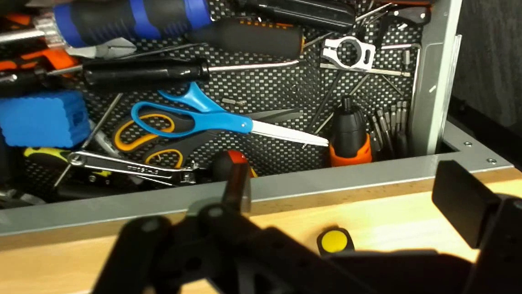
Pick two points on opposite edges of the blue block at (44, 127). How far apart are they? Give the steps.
Physical size ≈ 5.5 cm
Opposite edges: (41, 93), (47, 147)
Size in pixels = √((47 - 41)² + (147 - 93)²) = 54 px
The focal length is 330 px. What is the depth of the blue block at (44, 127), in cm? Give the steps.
Depth = focal length · physical size / size in pixels = 330 · 5.5 / 54 = 33.6 cm
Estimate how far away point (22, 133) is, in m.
0.337
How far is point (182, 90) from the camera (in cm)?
36.8
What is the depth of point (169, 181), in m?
0.414
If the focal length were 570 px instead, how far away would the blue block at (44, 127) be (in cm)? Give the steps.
Depth = focal length · physical size / size in pixels = 570 · 5.5 / 54 = 58.1 cm
